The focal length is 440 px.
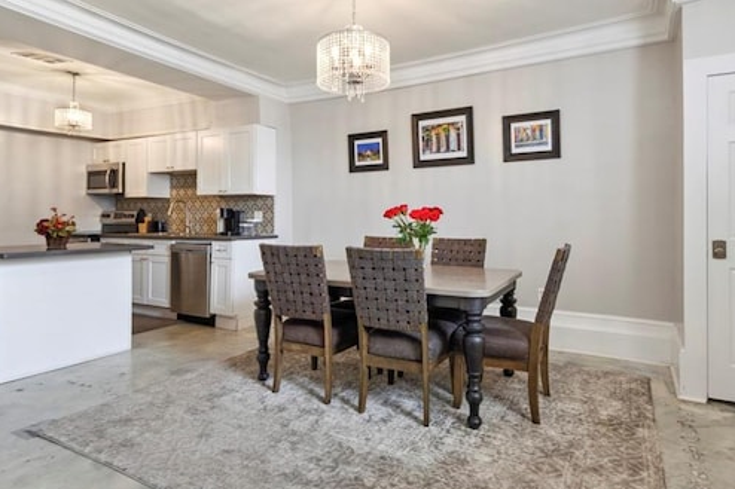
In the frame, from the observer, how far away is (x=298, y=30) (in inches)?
138

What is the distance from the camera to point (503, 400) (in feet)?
8.79

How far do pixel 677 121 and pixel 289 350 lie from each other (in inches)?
126

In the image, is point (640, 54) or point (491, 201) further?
point (491, 201)

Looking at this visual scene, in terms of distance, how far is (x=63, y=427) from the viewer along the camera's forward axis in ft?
8.42

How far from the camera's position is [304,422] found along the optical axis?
8.26 ft

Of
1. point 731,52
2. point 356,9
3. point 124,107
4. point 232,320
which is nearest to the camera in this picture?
point 731,52

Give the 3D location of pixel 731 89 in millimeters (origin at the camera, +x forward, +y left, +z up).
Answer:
(2381, -2138, 909)

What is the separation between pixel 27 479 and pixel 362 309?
1.63 meters

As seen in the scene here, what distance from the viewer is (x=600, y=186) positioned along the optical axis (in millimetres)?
3419

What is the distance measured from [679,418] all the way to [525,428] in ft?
2.98

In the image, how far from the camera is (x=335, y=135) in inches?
191

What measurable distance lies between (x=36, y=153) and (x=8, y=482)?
4.86 metres

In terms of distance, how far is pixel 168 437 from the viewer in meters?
2.41

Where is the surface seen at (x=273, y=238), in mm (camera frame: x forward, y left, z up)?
(4969, 1020, 78)

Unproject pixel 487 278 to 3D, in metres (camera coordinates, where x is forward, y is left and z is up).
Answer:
(2.68, -0.74, -0.21)

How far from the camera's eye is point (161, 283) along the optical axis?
5152mm

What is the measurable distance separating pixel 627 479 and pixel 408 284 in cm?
128

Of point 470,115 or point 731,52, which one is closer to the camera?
point 731,52

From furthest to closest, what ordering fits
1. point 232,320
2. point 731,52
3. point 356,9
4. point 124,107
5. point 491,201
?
point 124,107 > point 232,320 > point 491,201 > point 356,9 > point 731,52

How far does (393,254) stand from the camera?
2.30m

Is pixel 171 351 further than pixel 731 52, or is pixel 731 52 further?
pixel 171 351

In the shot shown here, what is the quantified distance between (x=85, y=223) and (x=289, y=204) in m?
3.01
